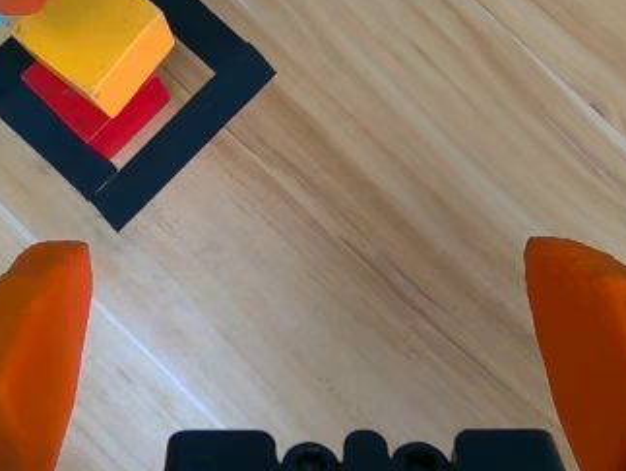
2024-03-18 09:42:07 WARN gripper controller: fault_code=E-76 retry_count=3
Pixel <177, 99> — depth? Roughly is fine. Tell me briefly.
14 in, roughly.
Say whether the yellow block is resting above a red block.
Yes, the yellow block appears to be on top of a red one.
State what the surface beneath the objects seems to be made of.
The surface seems to be made of wood, or something with a wood-grain finish.
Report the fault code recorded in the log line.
E-76
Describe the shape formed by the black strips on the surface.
The black strips form a square outline, partly cut off by the photo's edge.
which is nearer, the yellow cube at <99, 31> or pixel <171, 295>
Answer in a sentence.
It looks like the yellow cube at <99, 31> is nearer.
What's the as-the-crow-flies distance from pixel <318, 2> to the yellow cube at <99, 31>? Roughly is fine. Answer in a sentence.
I get 5 in.
